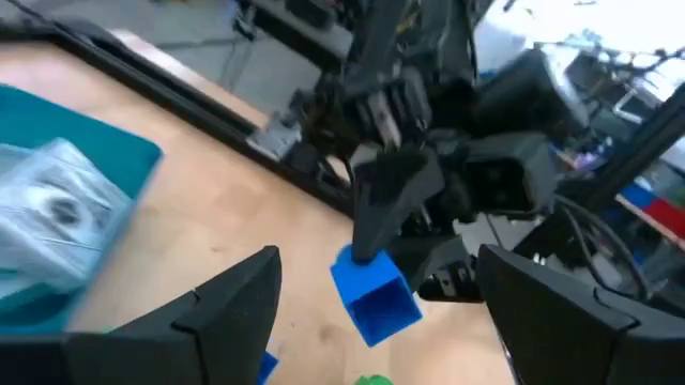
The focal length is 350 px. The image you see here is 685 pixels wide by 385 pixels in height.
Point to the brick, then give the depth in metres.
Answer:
(374, 302), 0.179 metres

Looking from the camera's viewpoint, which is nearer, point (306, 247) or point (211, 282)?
point (211, 282)

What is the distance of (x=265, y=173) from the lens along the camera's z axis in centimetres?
48.6

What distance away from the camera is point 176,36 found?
2822mm

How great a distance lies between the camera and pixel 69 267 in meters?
0.197

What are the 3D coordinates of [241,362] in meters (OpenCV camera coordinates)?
(-0.023, 0.037, 0.077)

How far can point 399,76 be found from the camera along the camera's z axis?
206 millimetres

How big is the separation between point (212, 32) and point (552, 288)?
386.9cm

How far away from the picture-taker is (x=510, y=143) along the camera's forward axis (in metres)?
0.225

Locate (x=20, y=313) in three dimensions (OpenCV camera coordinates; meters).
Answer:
(-0.192, 0.070, 0.203)

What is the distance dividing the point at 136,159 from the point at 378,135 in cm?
20.6

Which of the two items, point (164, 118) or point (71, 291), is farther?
point (164, 118)

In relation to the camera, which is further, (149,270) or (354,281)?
(149,270)

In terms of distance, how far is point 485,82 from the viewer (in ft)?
0.887

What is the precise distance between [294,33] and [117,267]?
0.724 metres

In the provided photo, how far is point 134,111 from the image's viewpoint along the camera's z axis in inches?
17.02

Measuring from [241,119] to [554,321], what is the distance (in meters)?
0.527

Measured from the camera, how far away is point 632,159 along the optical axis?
0.433 metres
